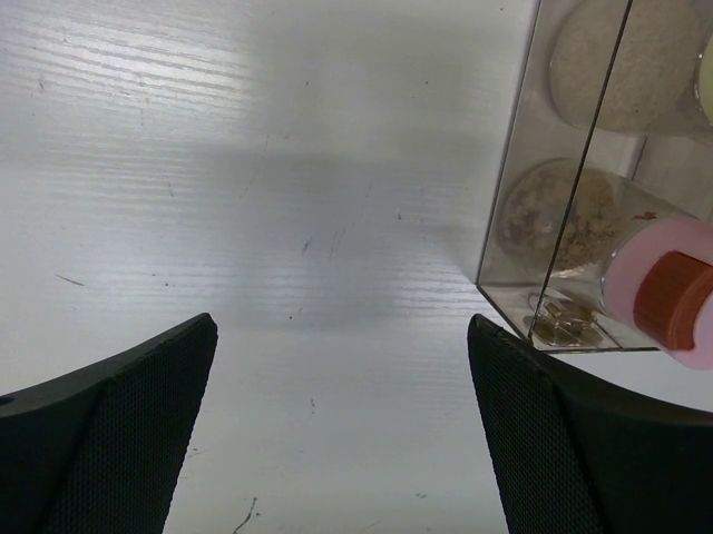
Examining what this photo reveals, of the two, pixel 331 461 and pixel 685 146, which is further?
pixel 331 461

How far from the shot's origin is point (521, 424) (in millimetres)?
97

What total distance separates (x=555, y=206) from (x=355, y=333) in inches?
5.00

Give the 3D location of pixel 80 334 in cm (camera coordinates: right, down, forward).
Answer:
(-14.1, 3.2, 22.2)

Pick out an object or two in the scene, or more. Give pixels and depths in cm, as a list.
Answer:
- table [280,167]: 20.6 cm

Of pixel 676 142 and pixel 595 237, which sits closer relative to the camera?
pixel 595 237

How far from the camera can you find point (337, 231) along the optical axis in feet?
0.731

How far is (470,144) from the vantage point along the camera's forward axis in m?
0.216

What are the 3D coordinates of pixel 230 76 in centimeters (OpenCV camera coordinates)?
(-5.4, -8.4, 18.7)

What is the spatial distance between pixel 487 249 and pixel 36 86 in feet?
0.727

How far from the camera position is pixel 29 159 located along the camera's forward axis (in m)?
0.186

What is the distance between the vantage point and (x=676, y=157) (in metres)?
0.238

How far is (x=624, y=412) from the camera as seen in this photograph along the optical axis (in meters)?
0.067

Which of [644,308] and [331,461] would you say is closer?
[644,308]

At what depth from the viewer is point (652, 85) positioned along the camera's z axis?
0.161m

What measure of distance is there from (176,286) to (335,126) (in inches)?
4.41

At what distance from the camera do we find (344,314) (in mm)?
243

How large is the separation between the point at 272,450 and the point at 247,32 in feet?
0.761
